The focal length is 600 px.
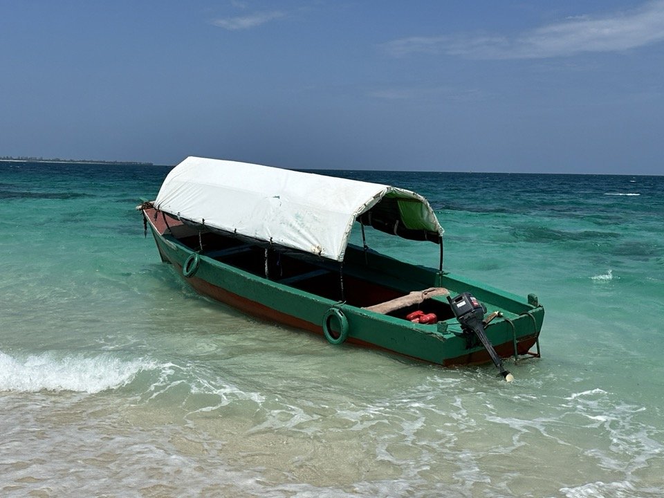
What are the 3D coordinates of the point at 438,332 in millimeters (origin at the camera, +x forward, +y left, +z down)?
(8280, -1447, 1138)

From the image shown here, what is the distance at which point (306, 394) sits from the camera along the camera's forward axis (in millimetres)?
7446

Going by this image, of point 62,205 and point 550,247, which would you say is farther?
point 62,205

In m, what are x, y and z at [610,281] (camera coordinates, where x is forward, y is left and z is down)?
(15.74, -7.04, 0.82)

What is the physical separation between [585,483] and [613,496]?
0.95 ft

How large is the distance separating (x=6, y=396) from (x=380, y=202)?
7004 millimetres

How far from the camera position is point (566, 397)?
317 inches

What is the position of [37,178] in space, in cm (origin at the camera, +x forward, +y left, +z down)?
(6543, 3344, -796)

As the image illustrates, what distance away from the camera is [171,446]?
573 cm

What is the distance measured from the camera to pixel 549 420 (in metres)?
7.22

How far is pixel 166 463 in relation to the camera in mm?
5355

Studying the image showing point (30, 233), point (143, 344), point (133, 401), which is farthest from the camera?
point (30, 233)

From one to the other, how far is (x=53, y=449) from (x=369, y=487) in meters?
2.95

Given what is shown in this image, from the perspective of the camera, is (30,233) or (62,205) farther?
(62,205)

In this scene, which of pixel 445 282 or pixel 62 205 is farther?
pixel 62 205

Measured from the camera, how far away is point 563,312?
12607 millimetres

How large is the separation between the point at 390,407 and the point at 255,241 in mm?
4024

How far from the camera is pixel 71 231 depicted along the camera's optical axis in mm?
21842

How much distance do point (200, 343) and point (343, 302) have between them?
7.80 ft

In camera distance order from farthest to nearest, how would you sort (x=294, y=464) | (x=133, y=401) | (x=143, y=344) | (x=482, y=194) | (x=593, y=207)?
(x=482, y=194) > (x=593, y=207) > (x=143, y=344) > (x=133, y=401) > (x=294, y=464)

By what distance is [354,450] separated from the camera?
6.04 metres

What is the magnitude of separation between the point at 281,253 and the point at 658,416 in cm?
730

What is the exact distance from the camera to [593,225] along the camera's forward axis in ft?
97.7
